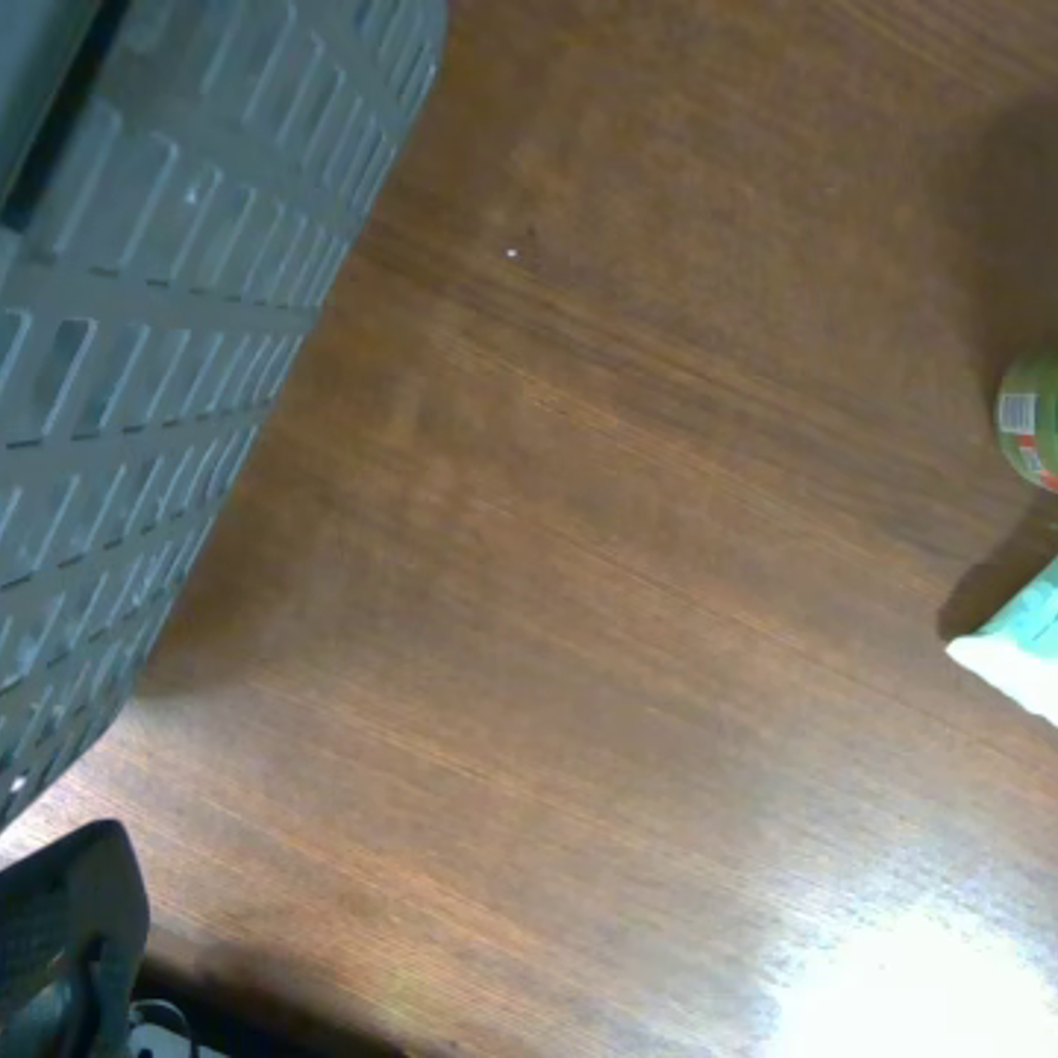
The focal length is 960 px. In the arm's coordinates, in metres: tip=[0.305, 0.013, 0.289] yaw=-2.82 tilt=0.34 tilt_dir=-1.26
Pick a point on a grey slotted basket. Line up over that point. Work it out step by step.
Grey slotted basket: pixel (1, 383)
Where the gripper would land: (617, 531)
Error right in the picture ~ -0.108 m
Error up in the picture ~ 0.051 m
Picture right, in the arm's axes = (cos(yaw), sin(yaw)) = (cos(-2.82), sin(-2.82)) = (-0.949, -0.316)
Picture up, in the arm's axes = (-sin(yaw), cos(yaw)) = (0.316, -0.949)
Move = error right * picture right + error up * picture up = -0.108 * (-0.949, -0.316) + 0.051 * (0.316, -0.949) = (0.119, -0.014) m
Goal = tip + move = (0.305, 0.013) + (0.119, -0.014) = (0.424, -0.001) m
Length of the move = sqrt(0.119**2 + (-0.014)**2) = 0.120 m
Lined up before the move (within 0.02 m)? 0.120 >= 0.02, so no
